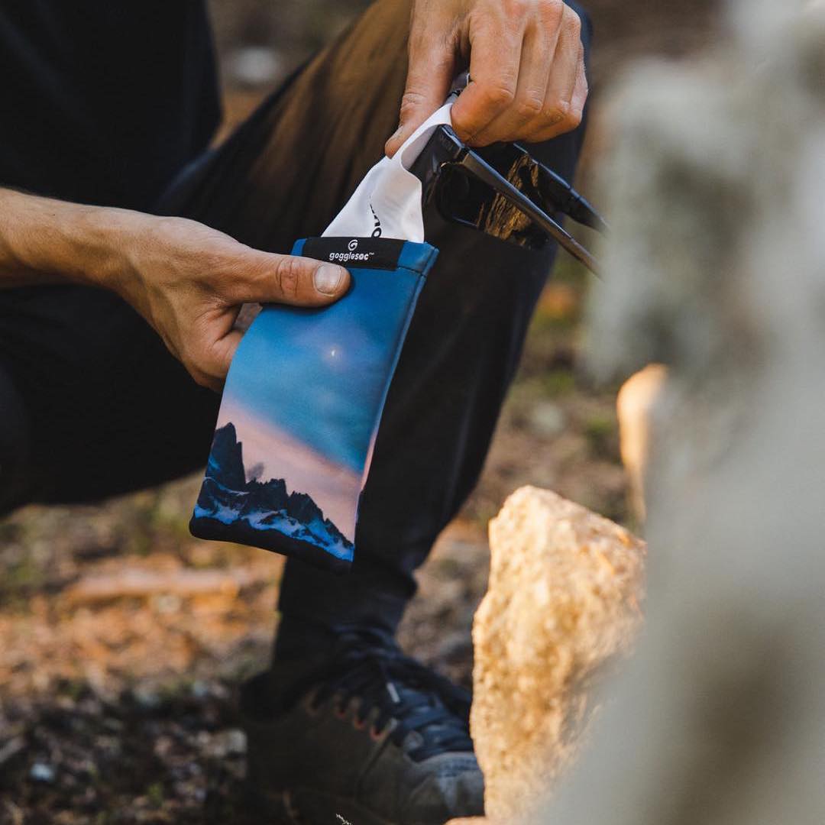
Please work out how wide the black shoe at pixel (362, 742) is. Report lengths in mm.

130

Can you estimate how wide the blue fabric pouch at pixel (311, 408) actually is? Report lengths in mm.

88

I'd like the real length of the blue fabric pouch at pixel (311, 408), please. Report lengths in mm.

183

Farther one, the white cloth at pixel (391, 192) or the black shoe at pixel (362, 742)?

black shoe

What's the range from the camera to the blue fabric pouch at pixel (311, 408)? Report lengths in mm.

779

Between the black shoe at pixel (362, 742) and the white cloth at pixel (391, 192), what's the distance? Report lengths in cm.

37.5

